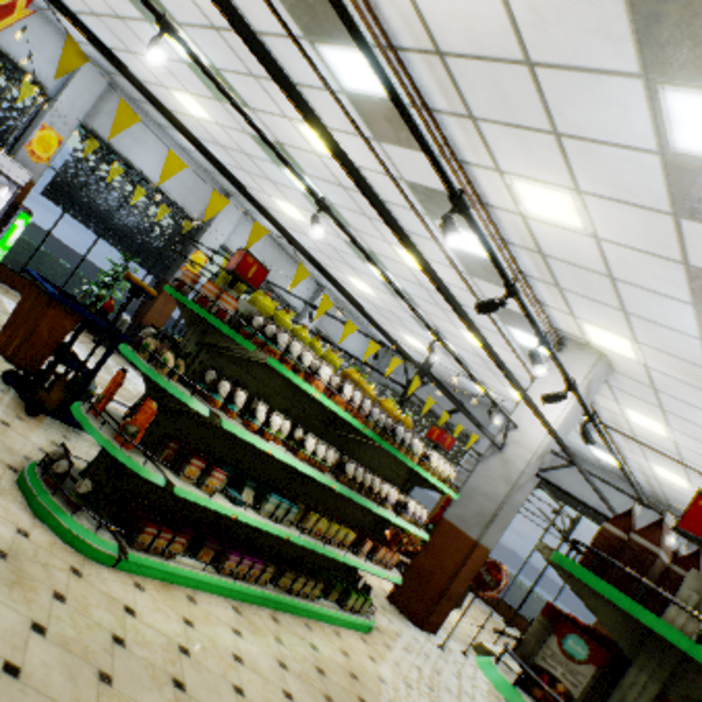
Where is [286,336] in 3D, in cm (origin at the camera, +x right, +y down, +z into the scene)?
(-54, -13, 519)

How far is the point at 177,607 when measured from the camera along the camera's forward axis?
494 centimetres

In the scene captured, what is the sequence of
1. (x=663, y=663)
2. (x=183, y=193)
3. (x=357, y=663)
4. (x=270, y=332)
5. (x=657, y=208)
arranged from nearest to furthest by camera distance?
(x=663, y=663) → (x=270, y=332) → (x=657, y=208) → (x=357, y=663) → (x=183, y=193)

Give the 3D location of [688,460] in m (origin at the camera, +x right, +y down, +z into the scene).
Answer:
(6.07, 1.96, 13.95)

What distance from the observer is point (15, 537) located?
408cm

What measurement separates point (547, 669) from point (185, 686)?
6.97 feet

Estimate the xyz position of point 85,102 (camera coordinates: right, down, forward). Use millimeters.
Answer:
(-5595, -5243, 12823)

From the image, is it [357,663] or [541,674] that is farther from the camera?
[357,663]

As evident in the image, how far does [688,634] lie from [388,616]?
7288 mm

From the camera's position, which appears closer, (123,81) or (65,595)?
(65,595)

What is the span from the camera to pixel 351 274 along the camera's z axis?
16.8m

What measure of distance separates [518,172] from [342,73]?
218cm

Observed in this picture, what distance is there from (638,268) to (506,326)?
202 inches

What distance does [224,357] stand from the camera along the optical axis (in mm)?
5479

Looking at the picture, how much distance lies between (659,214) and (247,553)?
190 inches

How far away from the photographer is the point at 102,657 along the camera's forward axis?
363cm

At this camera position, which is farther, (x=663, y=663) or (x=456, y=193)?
(x=456, y=193)

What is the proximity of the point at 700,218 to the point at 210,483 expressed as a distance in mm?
4692

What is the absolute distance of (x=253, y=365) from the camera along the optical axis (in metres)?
5.76

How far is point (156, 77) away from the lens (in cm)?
1127

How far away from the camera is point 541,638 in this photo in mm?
3822

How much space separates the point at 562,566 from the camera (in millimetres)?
3241

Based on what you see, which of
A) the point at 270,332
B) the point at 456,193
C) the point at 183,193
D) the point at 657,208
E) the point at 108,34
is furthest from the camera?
the point at 183,193
